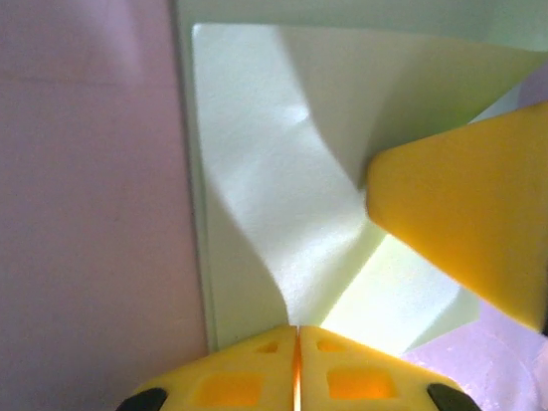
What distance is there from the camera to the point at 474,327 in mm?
148

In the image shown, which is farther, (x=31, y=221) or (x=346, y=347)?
(x=346, y=347)

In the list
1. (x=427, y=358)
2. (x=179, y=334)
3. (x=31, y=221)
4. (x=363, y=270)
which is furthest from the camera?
(x=427, y=358)

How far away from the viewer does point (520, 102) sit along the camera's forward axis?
110mm

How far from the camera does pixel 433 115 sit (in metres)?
0.090

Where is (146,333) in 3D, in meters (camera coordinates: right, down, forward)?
(-0.023, 0.023, 0.071)

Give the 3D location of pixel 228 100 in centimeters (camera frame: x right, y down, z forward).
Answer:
(-0.7, -1.7, 6.3)

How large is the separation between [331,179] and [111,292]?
0.152 ft

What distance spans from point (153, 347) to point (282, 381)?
2.5 cm

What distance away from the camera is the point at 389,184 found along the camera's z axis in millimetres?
79

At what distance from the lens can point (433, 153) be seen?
0.070 metres

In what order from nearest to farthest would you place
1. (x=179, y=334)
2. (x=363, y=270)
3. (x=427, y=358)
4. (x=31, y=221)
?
(x=31, y=221)
(x=179, y=334)
(x=363, y=270)
(x=427, y=358)

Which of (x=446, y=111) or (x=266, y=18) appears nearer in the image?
(x=266, y=18)

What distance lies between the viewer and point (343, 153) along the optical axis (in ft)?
0.264

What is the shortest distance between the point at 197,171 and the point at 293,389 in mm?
40

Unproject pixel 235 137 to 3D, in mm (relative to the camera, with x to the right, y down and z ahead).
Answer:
(-6, -11, 66)

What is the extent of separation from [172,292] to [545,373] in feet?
0.840

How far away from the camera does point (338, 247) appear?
9.0 centimetres

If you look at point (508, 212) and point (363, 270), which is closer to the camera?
point (508, 212)

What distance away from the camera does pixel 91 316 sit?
0.211ft

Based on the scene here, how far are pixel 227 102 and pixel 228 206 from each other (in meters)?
0.018

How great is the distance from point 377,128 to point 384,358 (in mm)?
46

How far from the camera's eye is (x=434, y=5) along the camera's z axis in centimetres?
7.9
